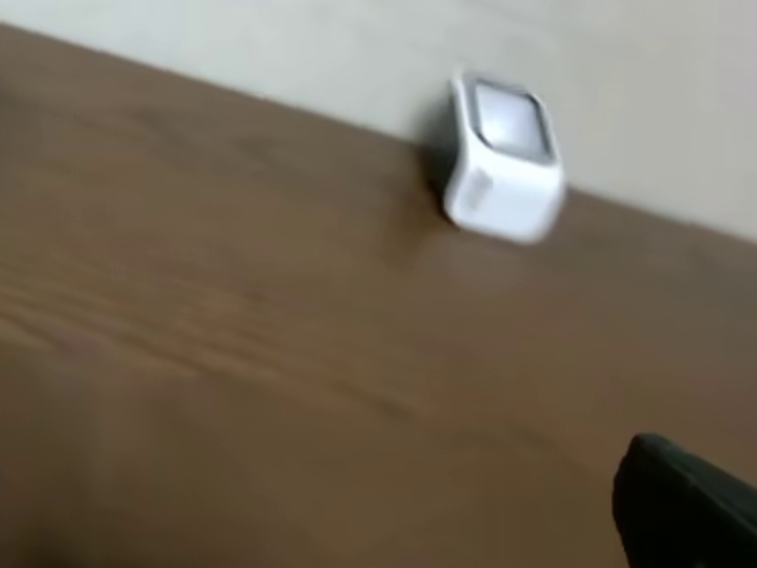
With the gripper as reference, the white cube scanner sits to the right.
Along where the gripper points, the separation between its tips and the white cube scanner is 0.398 metres.
